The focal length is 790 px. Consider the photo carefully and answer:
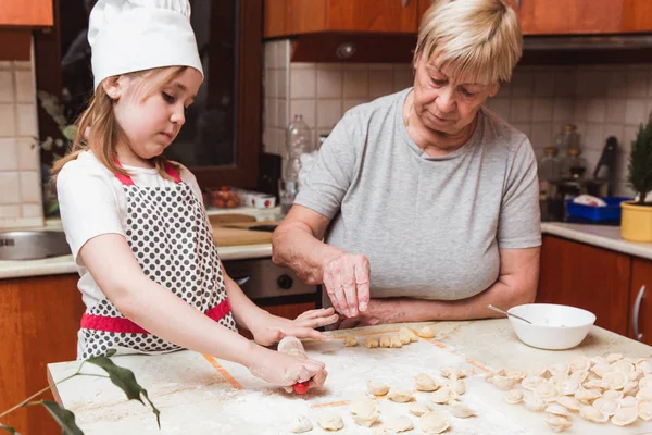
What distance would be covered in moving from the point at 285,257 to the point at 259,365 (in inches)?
17.6

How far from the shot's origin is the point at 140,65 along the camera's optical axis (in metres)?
1.31

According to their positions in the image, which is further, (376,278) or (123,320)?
(376,278)

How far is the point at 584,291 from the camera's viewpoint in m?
2.48

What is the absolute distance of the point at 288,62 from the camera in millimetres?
2760

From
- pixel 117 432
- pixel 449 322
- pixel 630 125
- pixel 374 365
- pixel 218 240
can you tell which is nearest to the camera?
pixel 117 432

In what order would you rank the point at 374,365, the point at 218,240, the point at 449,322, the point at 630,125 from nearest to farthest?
the point at 374,365 → the point at 449,322 → the point at 218,240 → the point at 630,125

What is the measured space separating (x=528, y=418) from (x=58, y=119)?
1.87 metres

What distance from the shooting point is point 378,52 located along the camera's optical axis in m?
2.86

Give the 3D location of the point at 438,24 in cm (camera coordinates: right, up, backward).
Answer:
(21, 36, -147)

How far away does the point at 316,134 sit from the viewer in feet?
9.31

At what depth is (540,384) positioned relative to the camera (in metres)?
1.15

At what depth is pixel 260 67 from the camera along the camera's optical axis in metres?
2.90

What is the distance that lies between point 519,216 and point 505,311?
0.21m

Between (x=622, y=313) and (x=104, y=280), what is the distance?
1.70 metres

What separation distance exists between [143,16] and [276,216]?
1394mm

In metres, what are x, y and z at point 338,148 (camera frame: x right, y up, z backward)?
(0.03, 0.14, -1.63)

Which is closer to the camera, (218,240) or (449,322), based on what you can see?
(449,322)

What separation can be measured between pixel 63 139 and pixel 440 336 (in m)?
1.64

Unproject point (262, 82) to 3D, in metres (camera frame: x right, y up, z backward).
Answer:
(-0.24, 0.50, -2.93)

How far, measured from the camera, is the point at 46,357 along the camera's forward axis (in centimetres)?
204

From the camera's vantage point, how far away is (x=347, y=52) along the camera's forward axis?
2777 mm

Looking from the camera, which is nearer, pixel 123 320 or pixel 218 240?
pixel 123 320
